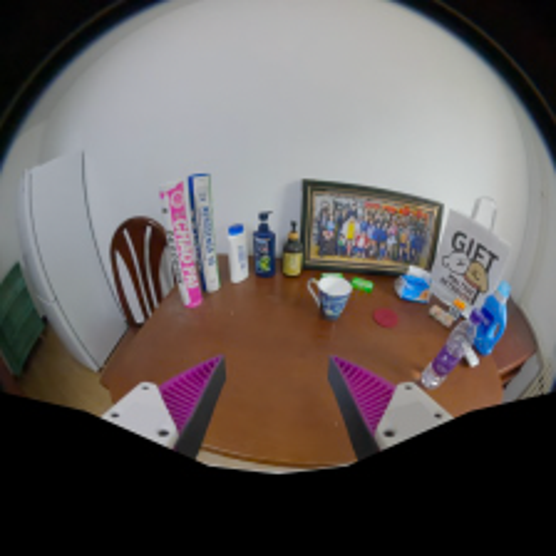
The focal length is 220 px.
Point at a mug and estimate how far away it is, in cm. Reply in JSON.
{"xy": [333, 296], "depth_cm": 54.4}
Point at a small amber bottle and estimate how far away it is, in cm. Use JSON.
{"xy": [291, 259], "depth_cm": 76.4}
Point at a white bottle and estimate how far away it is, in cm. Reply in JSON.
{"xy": [239, 264], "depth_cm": 74.6}
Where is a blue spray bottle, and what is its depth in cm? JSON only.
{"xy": [264, 239], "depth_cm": 72.2}
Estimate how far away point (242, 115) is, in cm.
64.3
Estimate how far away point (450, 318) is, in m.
0.565
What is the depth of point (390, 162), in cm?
69.4
